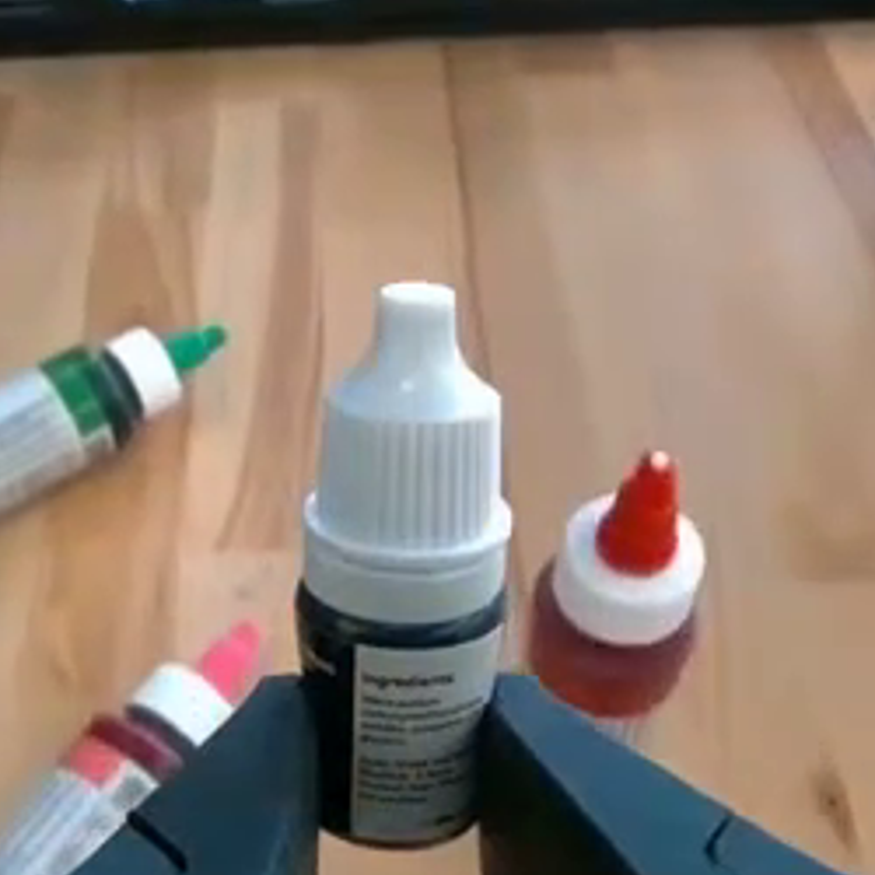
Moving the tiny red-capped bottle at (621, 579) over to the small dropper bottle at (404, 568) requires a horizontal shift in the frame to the left.
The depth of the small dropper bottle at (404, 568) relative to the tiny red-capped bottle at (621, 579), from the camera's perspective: closer.
